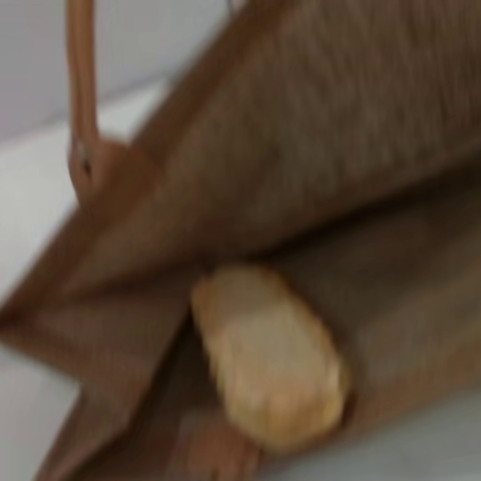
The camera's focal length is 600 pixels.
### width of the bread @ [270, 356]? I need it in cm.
6.5

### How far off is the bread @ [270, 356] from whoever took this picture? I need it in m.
0.305

